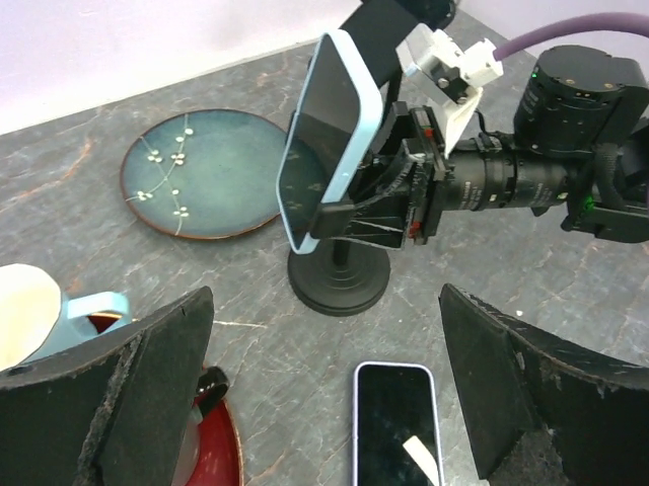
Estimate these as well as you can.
Q: Of the phone stand near 340,282 and the plate near 198,172, which would the gripper's fingertips have to travel farther to reach?
A: plate
Q: If we drive the gripper forward 5 in, do the fingertips go past the point where they'd be even with the white cup near 25,314?
A: Yes.
Q: Which horizontal side of the white cup near 25,314 does the robot's hand occupy in the photo?
A: right
Q: Is the white cup near 25,314 down or up from the plate near 198,172, going by the image?
A: down
